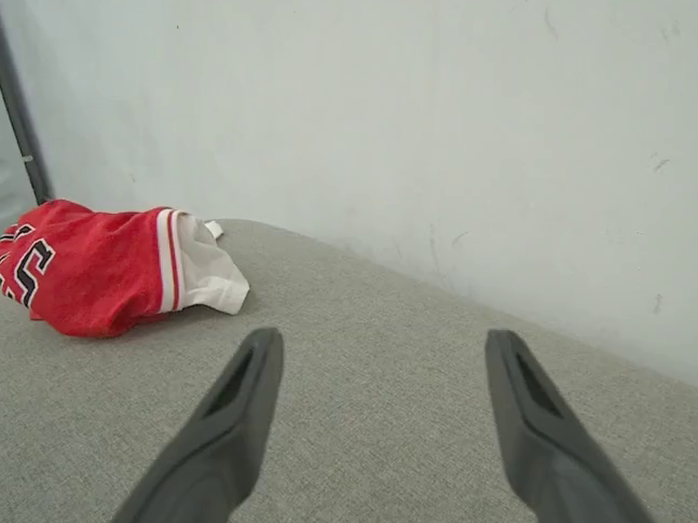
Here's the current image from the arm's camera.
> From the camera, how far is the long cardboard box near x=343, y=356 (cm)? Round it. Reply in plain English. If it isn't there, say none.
none
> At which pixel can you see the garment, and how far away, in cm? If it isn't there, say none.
x=98, y=269, 42 cm
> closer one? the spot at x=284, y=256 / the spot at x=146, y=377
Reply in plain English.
I'd say the spot at x=146, y=377.
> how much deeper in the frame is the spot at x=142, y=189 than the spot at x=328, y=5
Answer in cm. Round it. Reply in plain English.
The spot at x=142, y=189 is 59 cm farther back.
